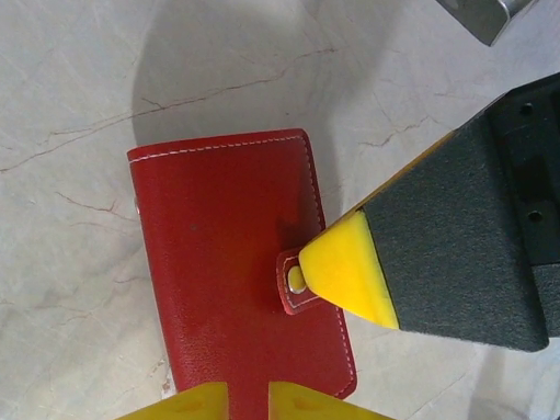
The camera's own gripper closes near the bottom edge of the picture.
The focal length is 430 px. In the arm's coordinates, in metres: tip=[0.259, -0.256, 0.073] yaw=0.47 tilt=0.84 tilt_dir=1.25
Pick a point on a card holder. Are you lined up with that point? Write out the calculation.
Card holder: at (229, 274)
Going straight down, the gripper lands at: (138, 368)
Offset right in the image ≈ 0.022 m
Offset up in the image ≈ 0.029 m
Image right, in the arm's axes = (cos(yaw), sin(yaw)) = (cos(0.47), sin(0.47)) = (0.892, 0.453)
Image up, in the arm's axes = (-sin(yaw), cos(yaw)) = (-0.453, 0.892)
Move = offset right × image right + offset up × image up = 0.022 × (0.892, 0.453) + 0.029 × (-0.453, 0.892) = (0.006, 0.036) m
Target = tip + move = (0.259, -0.256) + (0.006, 0.036) = (0.265, -0.220) m
Length of the move = √(0.006² + 0.036²) = 0.036 m
Lined up (within 0.02 m)? 0.036 ≥ 0.02, so no
